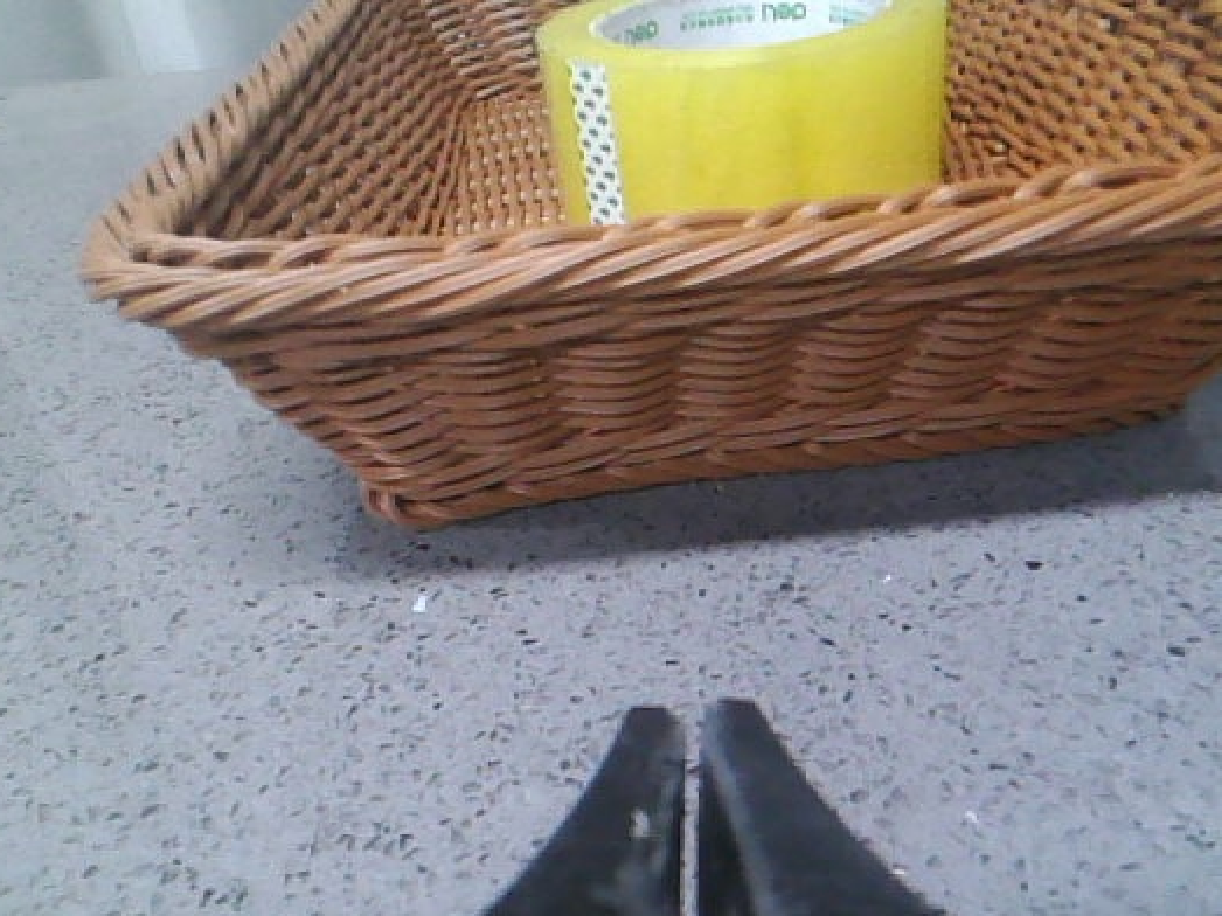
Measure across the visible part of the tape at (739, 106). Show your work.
Actual size ~ 10.7 cm
Opposite edges: (545, 112), (947, 112)
Size in the image = 947 - 545 = 402 px
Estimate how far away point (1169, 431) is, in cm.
24.2
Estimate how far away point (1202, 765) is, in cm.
17.1
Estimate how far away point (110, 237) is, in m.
0.197
